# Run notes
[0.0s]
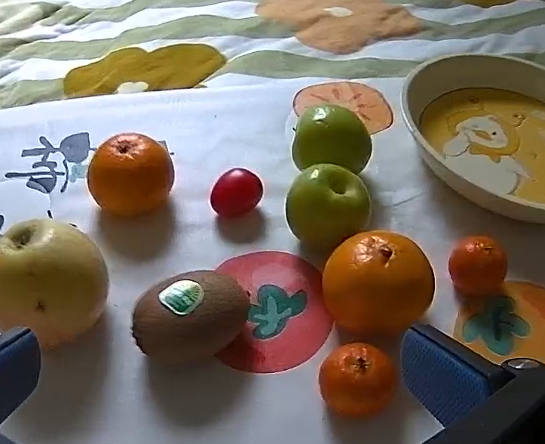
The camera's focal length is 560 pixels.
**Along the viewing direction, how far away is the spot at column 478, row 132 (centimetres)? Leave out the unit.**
43.3

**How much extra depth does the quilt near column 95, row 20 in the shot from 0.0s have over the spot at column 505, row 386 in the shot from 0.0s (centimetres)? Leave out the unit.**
89.1

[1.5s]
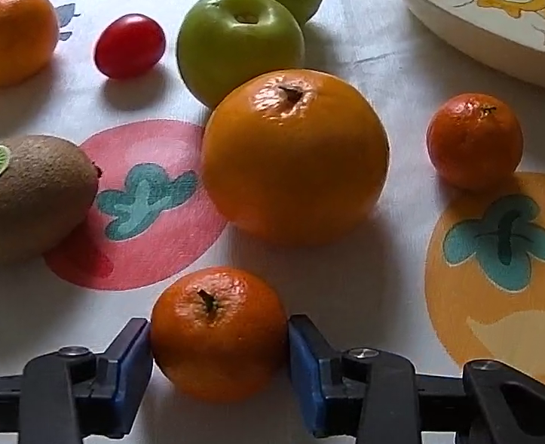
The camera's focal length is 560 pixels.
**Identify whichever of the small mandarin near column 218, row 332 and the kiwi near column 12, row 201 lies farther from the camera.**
kiwi

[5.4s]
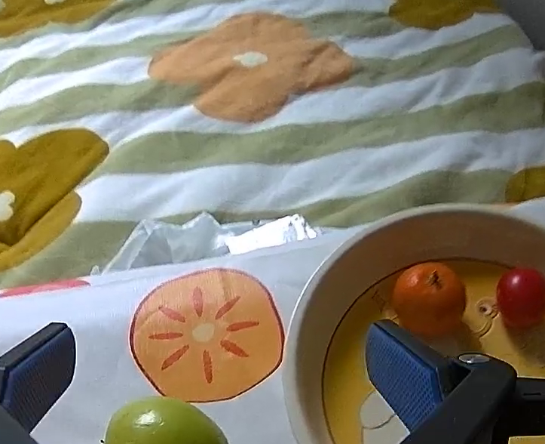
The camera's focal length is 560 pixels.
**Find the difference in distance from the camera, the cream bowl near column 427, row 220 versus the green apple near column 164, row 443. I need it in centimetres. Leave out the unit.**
9.9

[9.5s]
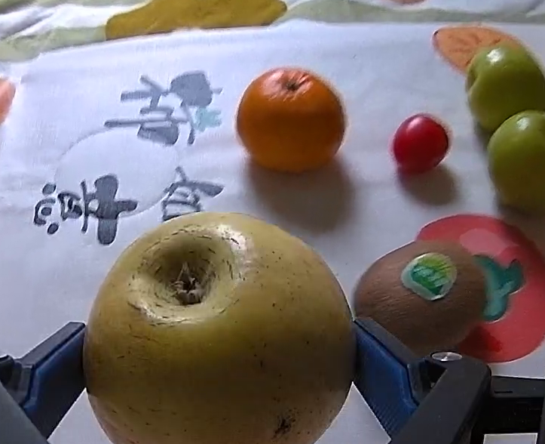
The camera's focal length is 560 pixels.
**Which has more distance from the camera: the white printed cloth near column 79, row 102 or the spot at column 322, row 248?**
white printed cloth near column 79, row 102

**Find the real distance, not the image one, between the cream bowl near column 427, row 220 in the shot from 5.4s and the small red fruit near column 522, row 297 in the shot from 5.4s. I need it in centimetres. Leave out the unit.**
7.0

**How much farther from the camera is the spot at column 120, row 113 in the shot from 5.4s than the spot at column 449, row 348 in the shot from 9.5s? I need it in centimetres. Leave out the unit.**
49.9

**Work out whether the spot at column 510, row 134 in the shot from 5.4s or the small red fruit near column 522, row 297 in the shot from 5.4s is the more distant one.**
spot at column 510, row 134 in the shot from 5.4s

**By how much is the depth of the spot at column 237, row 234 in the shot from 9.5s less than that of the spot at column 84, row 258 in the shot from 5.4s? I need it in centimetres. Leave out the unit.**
41.9

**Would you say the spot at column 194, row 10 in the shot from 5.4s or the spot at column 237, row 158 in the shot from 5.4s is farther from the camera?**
spot at column 194, row 10 in the shot from 5.4s

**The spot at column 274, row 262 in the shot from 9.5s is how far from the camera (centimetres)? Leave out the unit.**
12.2

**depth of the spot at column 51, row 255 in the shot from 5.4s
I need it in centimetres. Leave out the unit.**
54.4

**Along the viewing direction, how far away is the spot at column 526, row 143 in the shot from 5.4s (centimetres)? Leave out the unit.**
66.7

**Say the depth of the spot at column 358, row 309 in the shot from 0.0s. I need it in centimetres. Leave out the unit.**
28.7

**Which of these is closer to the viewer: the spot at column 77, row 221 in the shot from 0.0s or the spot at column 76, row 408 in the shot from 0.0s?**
spot at column 76, row 408 in the shot from 0.0s

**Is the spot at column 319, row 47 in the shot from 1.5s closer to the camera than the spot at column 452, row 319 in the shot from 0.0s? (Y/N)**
Y

